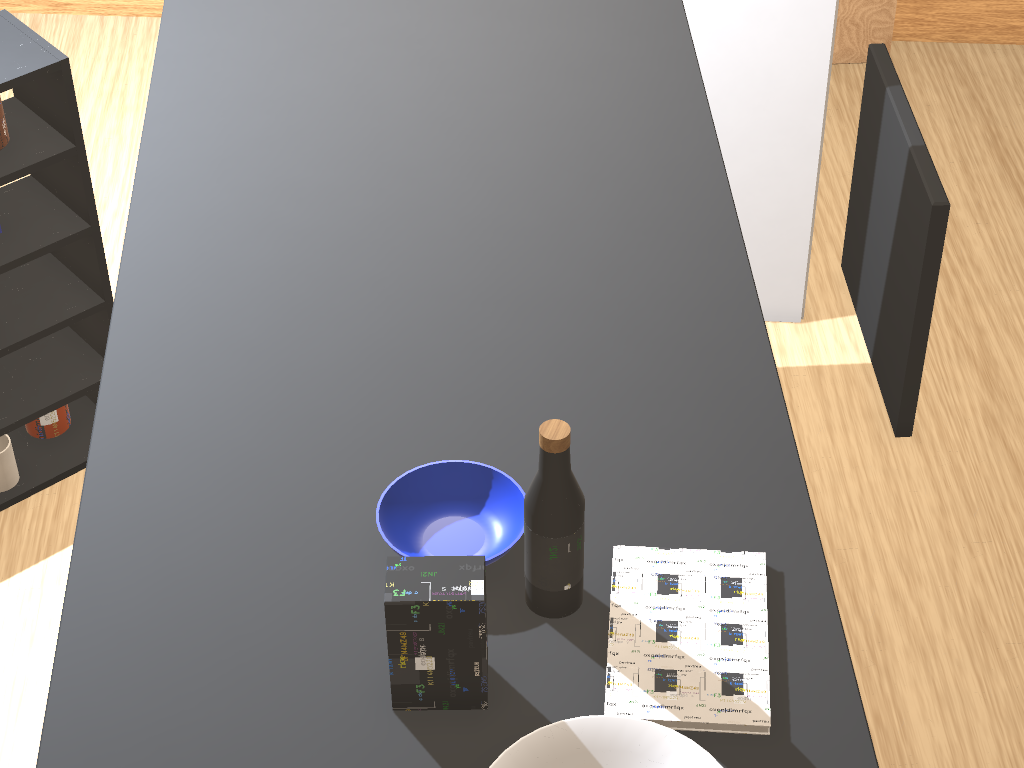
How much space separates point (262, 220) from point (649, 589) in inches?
32.41

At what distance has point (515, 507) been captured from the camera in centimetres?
202.7

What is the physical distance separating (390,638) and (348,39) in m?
1.299

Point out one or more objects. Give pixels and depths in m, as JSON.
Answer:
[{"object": "book", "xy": [689, 639], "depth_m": 1.898}, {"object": "bottle", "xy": [554, 528], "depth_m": 1.857}]

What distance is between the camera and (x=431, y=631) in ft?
5.827

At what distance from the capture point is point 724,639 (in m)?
1.898

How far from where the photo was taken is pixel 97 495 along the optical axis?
2.086 meters

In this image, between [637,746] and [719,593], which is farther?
[719,593]

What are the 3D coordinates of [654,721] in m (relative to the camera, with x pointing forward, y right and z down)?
(1.825, 0.137, 0.324)

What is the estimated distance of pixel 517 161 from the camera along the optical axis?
258.0 centimetres

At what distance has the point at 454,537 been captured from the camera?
202.5 centimetres

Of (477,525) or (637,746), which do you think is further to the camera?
(477,525)

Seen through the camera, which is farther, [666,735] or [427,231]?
[427,231]

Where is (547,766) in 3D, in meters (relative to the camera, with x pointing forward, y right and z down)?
(1.784, 0.033, 0.358)

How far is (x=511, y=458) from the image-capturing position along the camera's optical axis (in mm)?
2125

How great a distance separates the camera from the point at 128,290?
93.27 inches

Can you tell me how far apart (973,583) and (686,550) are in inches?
53.37

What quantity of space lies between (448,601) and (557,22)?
53.03 inches
